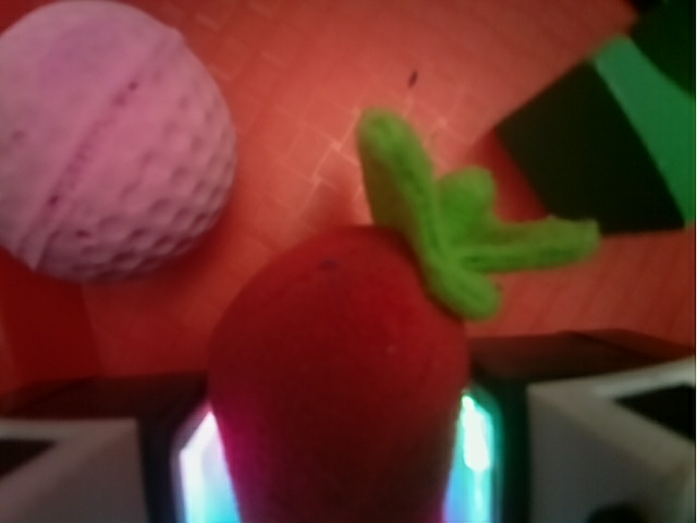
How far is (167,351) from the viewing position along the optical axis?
0.243 feet

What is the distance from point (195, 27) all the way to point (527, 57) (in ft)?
0.237

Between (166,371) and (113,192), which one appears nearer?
(113,192)

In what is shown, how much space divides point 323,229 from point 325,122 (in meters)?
0.022

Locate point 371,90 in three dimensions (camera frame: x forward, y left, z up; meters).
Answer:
(0.074, -0.009, 0.037)

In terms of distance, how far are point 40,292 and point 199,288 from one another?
0.029 metres

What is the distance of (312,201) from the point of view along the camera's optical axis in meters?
0.074

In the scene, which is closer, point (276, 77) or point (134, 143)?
point (134, 143)

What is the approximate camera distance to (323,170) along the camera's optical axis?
0.074m

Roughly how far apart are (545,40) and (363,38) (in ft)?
0.136

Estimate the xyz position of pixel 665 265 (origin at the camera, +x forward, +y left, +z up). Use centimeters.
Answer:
(7.9, -8.1, 0.0)

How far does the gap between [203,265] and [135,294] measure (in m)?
0.016

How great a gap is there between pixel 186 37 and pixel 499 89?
0.067m

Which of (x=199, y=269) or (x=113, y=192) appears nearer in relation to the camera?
(x=113, y=192)

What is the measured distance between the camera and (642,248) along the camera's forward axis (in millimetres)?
79

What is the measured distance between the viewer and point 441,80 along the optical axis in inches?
2.94

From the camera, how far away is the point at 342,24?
0.073 metres

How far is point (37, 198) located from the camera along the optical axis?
0.037 meters

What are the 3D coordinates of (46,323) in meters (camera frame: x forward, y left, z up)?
(0.064, 0.053, -0.011)

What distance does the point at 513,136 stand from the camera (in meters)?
0.070

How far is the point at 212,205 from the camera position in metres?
0.051
